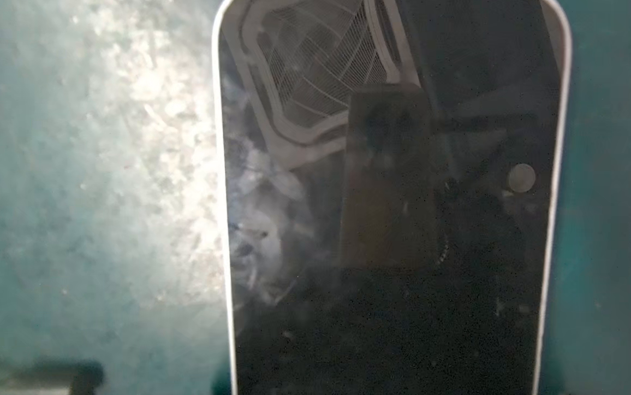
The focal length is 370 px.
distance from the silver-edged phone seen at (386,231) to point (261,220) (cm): 3.0
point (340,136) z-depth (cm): 8.5
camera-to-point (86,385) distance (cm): 11.1
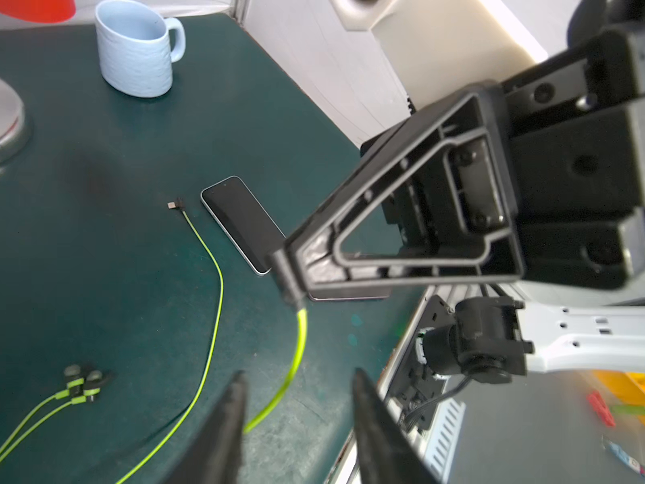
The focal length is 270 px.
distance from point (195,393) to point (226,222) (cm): 20.3
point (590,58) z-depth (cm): 9.2
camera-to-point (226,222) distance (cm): 38.1
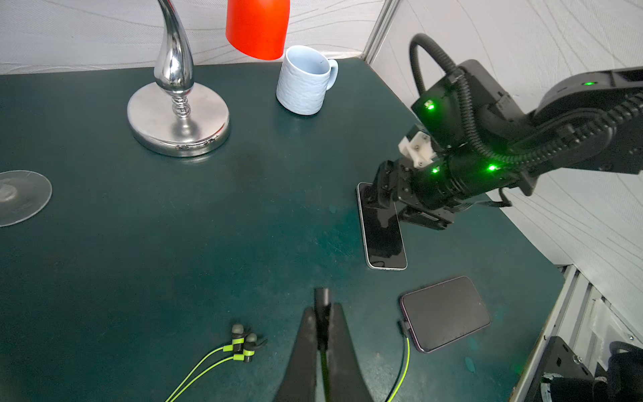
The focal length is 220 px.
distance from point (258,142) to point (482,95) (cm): 32.5
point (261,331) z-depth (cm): 26.5
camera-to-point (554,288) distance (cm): 44.2
